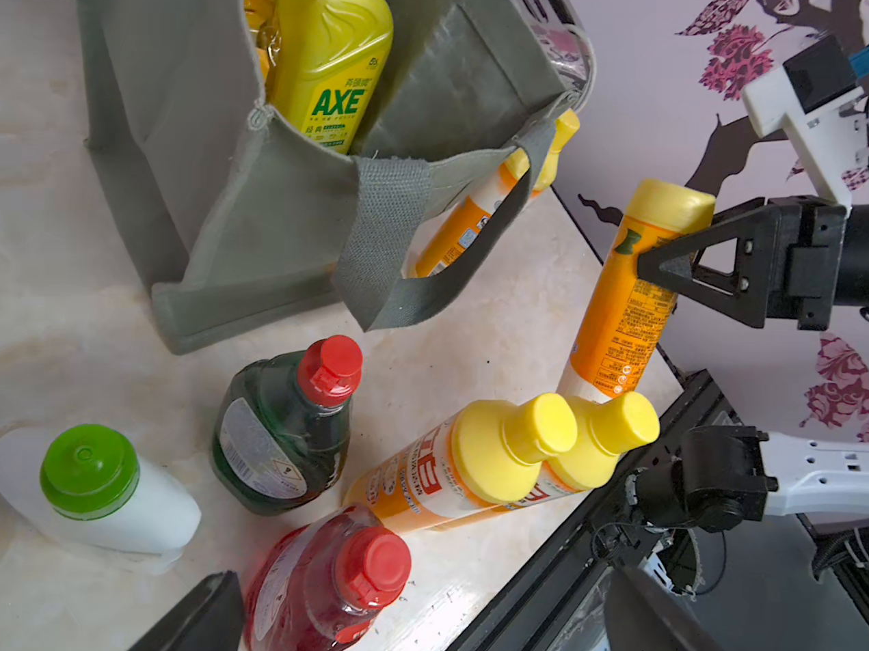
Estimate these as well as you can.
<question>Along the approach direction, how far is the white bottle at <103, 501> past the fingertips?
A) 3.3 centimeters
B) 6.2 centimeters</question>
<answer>B</answer>
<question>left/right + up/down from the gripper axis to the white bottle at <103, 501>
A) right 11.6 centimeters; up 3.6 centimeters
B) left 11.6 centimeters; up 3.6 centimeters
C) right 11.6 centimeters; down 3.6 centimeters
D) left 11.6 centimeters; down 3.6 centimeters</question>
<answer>D</answer>
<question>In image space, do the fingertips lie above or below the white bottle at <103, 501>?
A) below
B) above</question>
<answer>A</answer>
